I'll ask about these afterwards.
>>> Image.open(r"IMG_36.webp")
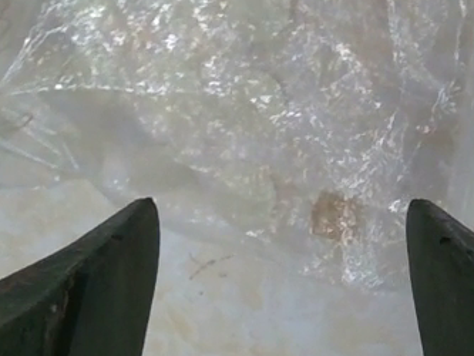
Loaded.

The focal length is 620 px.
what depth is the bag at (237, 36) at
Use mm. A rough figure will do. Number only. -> 262
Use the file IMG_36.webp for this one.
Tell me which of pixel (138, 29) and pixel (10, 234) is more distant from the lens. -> pixel (10, 234)
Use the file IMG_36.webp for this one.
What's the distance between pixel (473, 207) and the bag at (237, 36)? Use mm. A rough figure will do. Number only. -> 121
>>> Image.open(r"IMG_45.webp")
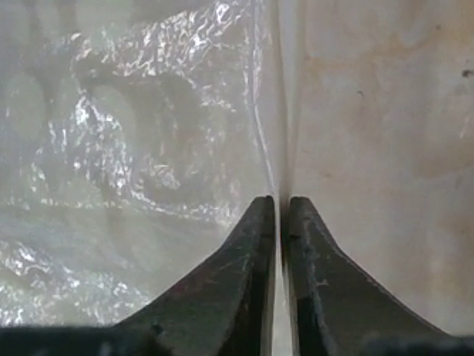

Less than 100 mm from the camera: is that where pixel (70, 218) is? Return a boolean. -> False
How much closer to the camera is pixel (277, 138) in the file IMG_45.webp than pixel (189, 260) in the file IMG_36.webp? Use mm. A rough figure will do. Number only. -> 78
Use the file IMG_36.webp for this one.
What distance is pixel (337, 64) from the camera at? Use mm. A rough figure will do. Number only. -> 246
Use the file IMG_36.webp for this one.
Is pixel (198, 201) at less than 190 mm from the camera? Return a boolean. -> False
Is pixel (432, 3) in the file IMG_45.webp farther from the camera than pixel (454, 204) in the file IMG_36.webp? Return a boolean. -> False
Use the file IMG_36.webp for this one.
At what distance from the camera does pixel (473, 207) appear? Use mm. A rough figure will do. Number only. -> 234
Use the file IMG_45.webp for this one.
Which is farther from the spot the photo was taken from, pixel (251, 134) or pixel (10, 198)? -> pixel (10, 198)
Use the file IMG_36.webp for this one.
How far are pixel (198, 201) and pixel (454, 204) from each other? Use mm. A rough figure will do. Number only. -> 115
